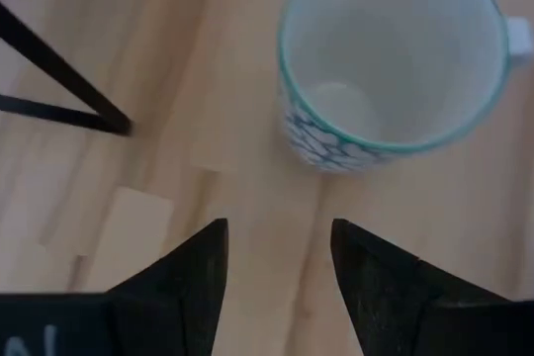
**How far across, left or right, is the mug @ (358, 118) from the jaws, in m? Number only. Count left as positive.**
-0.061

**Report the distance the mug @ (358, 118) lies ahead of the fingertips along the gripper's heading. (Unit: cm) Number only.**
13.0

